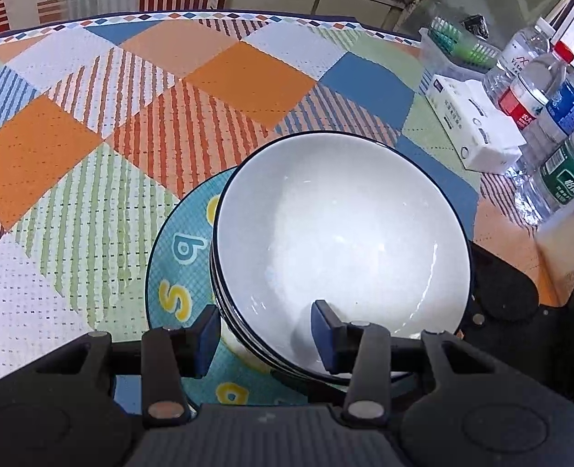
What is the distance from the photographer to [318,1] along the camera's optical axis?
1.093 metres

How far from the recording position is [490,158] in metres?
0.377

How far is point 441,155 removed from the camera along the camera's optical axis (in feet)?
1.294

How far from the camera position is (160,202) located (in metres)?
0.268

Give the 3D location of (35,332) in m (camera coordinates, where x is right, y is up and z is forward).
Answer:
(-0.180, -0.072, 0.191)

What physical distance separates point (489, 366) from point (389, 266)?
0.299 feet

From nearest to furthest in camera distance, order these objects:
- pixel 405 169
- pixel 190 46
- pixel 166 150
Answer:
pixel 405 169
pixel 166 150
pixel 190 46

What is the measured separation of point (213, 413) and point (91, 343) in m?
0.043

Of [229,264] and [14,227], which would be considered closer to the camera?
[229,264]

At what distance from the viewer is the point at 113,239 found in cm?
24.2

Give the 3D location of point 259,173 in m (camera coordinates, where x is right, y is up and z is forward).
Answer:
(-0.012, 0.026, 0.144)

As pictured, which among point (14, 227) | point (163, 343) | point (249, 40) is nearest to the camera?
point (163, 343)

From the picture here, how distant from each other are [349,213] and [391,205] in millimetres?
22

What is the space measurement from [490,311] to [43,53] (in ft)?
1.783

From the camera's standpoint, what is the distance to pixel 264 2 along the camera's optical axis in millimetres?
1056

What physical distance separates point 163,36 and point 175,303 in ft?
1.212

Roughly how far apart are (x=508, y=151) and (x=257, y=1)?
107.2cm

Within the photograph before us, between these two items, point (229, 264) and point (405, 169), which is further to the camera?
point (405, 169)

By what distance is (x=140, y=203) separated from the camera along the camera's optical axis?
0.263m

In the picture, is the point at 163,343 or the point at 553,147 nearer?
the point at 163,343

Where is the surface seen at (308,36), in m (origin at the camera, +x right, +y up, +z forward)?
(0.036, 0.299, 0.461)

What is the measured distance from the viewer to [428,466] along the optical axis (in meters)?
0.044

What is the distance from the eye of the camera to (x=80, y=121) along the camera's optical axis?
0.286 metres
